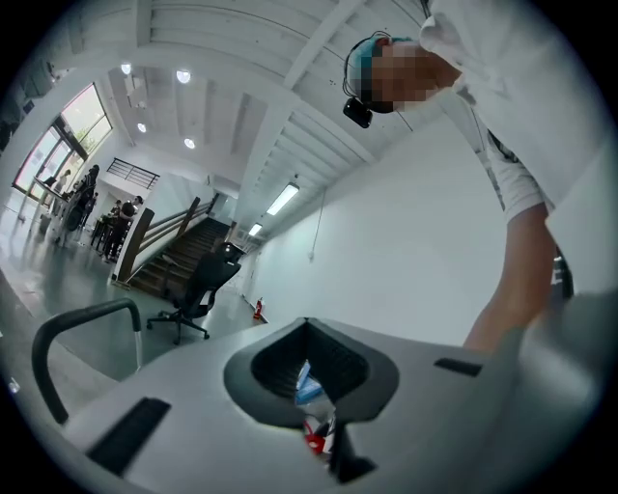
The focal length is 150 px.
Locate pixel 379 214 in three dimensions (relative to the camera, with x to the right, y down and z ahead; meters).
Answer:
(0.637, -0.300, 1.238)

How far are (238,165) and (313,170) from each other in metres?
4.064

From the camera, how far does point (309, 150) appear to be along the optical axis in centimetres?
174.4

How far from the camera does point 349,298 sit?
3.956 ft

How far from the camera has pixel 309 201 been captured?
9.066 feet

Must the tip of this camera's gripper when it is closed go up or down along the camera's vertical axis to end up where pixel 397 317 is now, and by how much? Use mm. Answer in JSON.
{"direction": "down", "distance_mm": 404}

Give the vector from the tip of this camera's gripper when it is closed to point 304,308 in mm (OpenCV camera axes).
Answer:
(-63, 687, 1579)

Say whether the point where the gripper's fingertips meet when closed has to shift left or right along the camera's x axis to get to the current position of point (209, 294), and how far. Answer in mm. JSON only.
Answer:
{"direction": "left", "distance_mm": 969}

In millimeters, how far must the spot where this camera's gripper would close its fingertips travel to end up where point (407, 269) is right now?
1003

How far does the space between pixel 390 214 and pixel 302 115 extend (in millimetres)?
1442

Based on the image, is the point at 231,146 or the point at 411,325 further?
the point at 231,146

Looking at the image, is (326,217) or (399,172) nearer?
(399,172)

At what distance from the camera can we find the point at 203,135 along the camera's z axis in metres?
3.381

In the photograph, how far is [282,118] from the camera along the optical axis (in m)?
1.258

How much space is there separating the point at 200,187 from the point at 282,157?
118.86 inches

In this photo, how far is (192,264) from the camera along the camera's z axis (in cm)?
271.1

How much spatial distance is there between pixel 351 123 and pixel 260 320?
350.0 centimetres

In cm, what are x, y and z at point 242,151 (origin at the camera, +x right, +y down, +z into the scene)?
(-215.8, -312.1, 400.4)

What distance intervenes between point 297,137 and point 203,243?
3.446 m

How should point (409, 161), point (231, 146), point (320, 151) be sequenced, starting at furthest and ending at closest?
1. point (231, 146)
2. point (320, 151)
3. point (409, 161)

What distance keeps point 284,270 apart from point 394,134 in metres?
2.559

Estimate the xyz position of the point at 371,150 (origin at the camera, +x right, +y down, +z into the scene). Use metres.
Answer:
(0.722, -1.126, 1.437)

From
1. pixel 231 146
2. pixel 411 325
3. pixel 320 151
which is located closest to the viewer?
pixel 411 325

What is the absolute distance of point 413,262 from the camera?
2.761 feet

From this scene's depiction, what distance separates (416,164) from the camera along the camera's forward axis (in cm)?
100.0

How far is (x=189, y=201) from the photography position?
10.092ft

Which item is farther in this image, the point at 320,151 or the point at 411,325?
the point at 320,151
